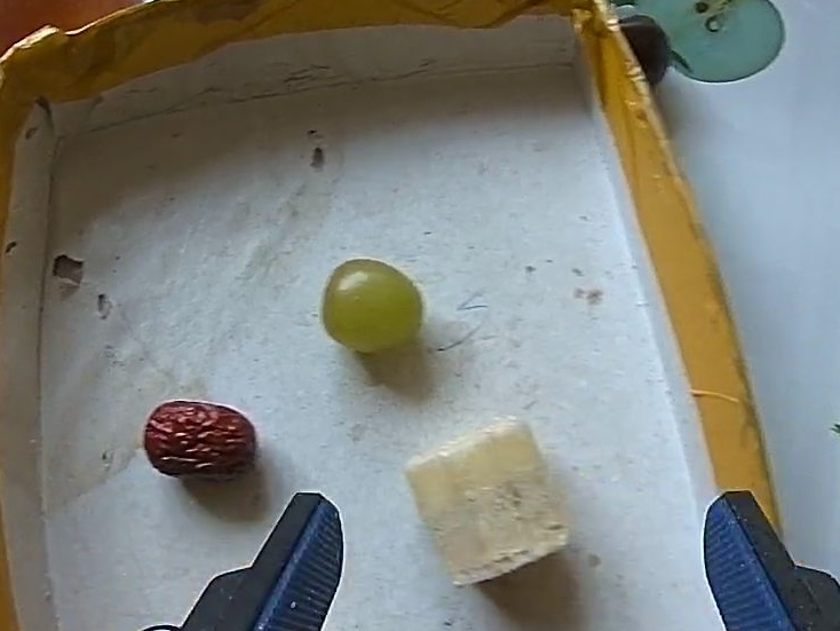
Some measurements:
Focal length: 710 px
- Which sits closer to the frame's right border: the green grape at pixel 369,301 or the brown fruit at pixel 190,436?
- The green grape.
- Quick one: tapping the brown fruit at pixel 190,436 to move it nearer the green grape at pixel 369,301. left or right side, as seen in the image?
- Left.
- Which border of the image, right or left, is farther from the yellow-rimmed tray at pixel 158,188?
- Right.
